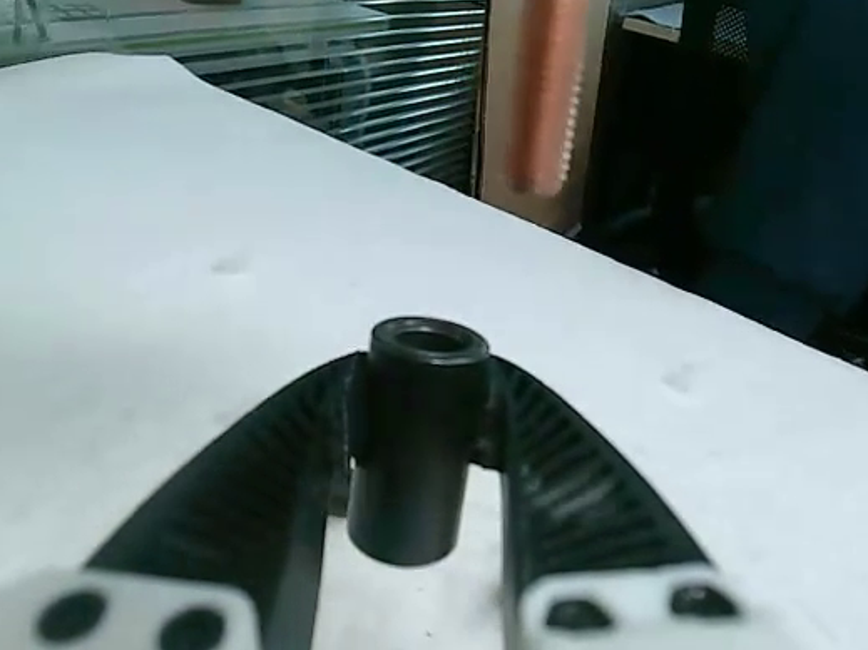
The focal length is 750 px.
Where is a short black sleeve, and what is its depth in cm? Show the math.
Pixel: (415, 435)
Opposite edges: (425, 318), (425, 563)
Span in the image = 563 - 318 = 245 px
Real span: about 4.0 cm
Distance = focal length * real span / span in the image = 750 * 4.0 / 245 = 12.2 cm
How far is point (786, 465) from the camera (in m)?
0.326
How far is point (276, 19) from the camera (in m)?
0.942
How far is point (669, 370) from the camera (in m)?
0.381
